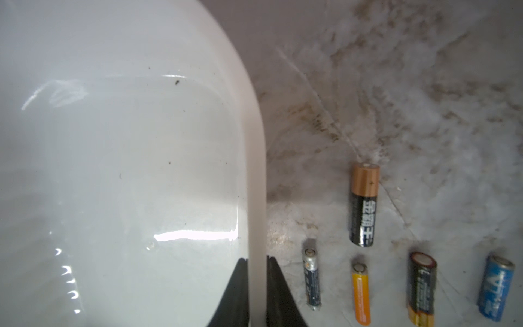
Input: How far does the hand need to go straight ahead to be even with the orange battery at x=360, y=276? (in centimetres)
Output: 1.8 cm along the approach axis.
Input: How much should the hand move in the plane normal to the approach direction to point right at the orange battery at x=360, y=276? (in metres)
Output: Aligning the claw with the orange battery at x=360, y=276 in the tool frame takes 0.070 m right and 0.034 m down.
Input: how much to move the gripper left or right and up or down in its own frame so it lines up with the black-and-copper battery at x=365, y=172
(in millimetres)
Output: Move the gripper 63 mm right and 35 mm up.
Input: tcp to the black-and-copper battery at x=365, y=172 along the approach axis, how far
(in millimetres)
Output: Looks like 32 mm.
